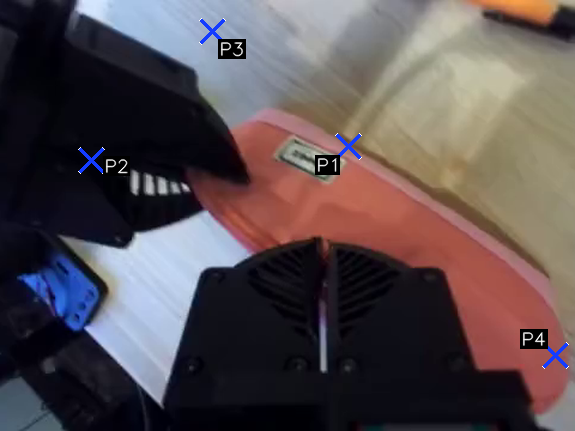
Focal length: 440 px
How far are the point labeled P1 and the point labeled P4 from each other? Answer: The real-world distance between the point labeled P1 and the point labeled P4 is approximately 15.3 centimetres.
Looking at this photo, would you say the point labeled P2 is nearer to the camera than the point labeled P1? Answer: Yes
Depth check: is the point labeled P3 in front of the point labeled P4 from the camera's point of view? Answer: No
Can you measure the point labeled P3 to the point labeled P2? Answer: The distance separating the point labeled P3 and the point labeled P2 is roughly 14.5 centimetres.
